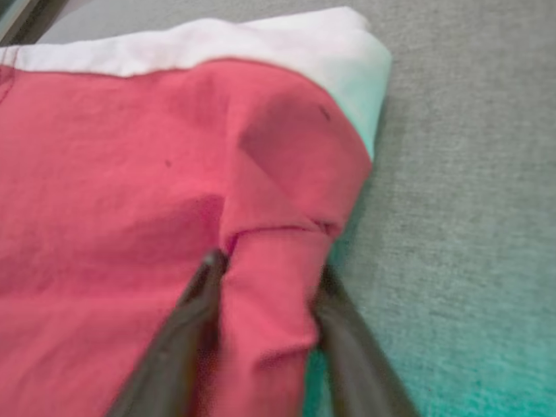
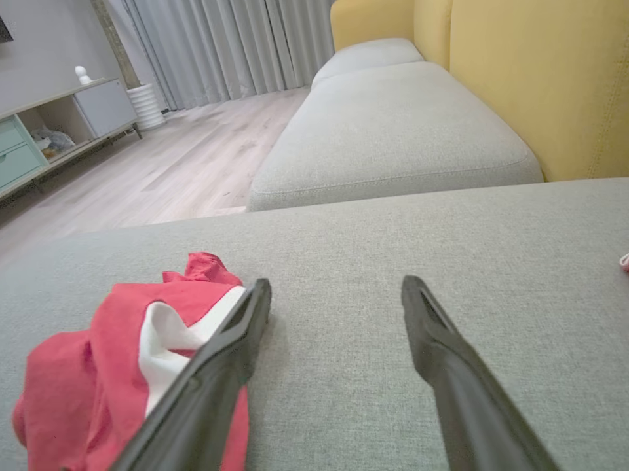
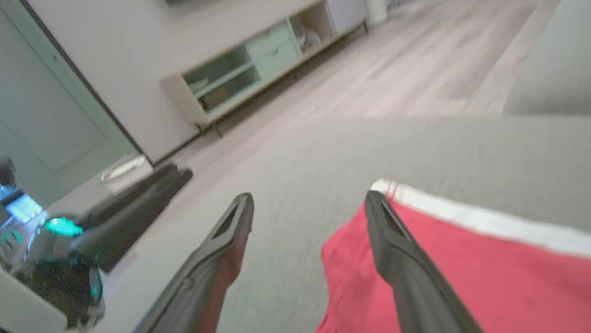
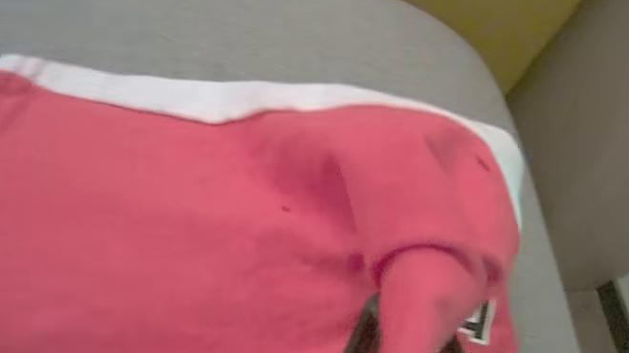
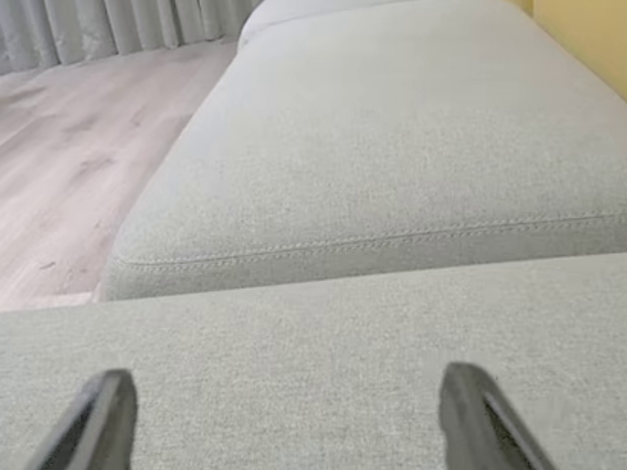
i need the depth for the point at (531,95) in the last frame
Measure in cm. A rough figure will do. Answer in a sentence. The point at (531,95) in the last frame appears at a camera distance of 87 centimetres.
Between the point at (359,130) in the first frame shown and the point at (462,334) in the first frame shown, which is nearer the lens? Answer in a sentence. Of the point at (359,130) in the first frame shown and the point at (462,334) in the first frame shown, the one nearer the lens is the point at (462,334) in the first frame shown.
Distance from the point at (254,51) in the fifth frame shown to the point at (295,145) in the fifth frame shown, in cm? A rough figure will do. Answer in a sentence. From the point at (295,145) in the fifth frame shown to the point at (254,51) in the fifth frame shown it is 62 centimetres.
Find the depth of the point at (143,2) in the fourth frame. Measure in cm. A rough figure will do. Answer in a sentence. The distance from the camera to the point at (143,2) in the fourth frame is 32 centimetres.
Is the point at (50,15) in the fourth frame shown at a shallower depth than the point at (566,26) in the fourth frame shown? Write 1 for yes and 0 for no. 1
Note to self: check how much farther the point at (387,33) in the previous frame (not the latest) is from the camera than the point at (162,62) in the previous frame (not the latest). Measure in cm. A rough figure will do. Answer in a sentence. From the viewpoint, the point at (387,33) in the previous frame (not the latest) is farther than the point at (162,62) in the previous frame (not the latest) by approximately 11 centimetres.
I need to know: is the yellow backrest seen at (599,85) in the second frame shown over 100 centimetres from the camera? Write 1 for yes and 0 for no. 0
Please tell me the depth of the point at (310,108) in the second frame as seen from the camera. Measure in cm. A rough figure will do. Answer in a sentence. Measured from the camera, the point at (310,108) in the second frame is 103 centimetres away.
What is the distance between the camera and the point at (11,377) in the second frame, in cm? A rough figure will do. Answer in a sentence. From the lens, the point at (11,377) in the second frame is about 29 centimetres away.
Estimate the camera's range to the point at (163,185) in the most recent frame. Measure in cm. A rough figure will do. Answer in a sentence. The z-distance from the camera to the point at (163,185) in the most recent frame is 81 centimetres.
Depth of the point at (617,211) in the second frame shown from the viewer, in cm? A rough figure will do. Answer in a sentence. The point at (617,211) in the second frame shown has a depth from the camera of 31 centimetres.
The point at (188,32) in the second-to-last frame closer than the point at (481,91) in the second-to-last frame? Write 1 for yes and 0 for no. 1
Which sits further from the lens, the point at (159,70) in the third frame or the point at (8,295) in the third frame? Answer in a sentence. Checking the point at (8,295) in the third frame against the point at (159,70) in the third frame, the farther from the camera turns out to be the point at (159,70) in the third frame.
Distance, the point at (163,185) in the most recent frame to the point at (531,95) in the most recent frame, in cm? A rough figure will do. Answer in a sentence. Between the point at (163,185) in the most recent frame and the point at (531,95) in the most recent frame, the distance is 42 centimetres.
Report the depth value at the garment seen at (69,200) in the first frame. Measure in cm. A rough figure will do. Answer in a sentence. By my estimate, the garment seen at (69,200) in the first frame is 11 centimetres from the camera.
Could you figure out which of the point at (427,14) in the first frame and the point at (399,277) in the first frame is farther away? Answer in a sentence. Depth comparison of the point at (427,14) in the first frame and the point at (399,277) in the first frame: the farther is the point at (427,14) in the first frame.
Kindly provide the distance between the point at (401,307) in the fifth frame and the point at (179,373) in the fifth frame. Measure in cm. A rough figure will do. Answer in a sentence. The estimated distance from the point at (179,373) in the fifth frame to the point at (401,307) in the fifth frame is 14 centimetres.
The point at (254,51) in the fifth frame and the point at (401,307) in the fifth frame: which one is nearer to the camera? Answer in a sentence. Of the point at (254,51) in the fifth frame and the point at (401,307) in the fifth frame, nearest the camera position is the point at (401,307) in the fifth frame.
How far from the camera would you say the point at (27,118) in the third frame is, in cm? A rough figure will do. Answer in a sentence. The range from the camera to the point at (27,118) in the third frame is 214 centimetres.
